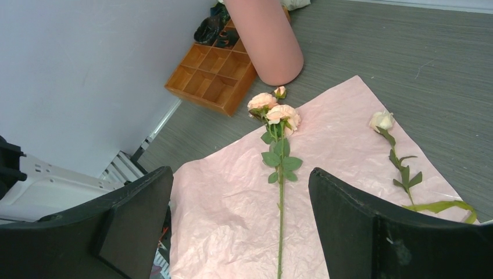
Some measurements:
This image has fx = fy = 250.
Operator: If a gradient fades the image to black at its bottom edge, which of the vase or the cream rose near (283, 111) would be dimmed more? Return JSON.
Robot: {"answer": "the cream rose"}
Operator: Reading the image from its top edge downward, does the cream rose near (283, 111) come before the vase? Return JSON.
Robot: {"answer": "no"}
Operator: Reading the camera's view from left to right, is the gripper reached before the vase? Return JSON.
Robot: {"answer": "yes"}
